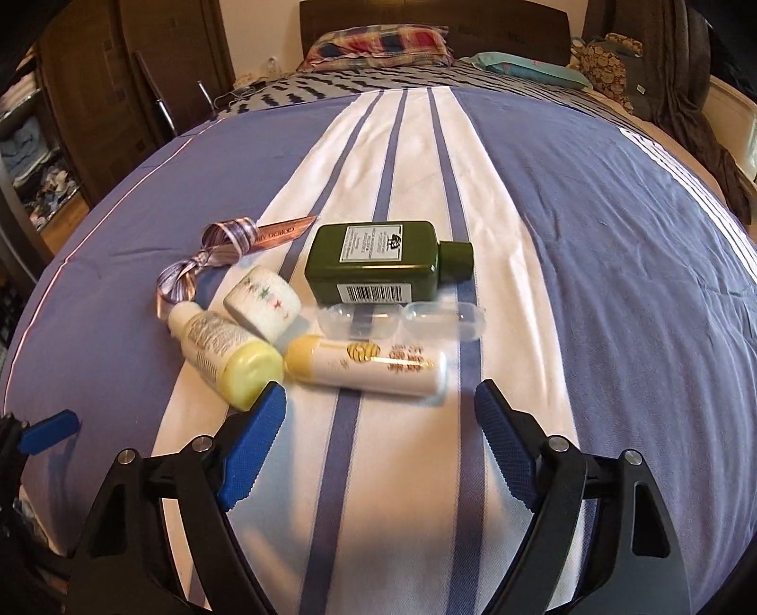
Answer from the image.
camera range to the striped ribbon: 16.4 cm.
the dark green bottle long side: 8.1 cm.
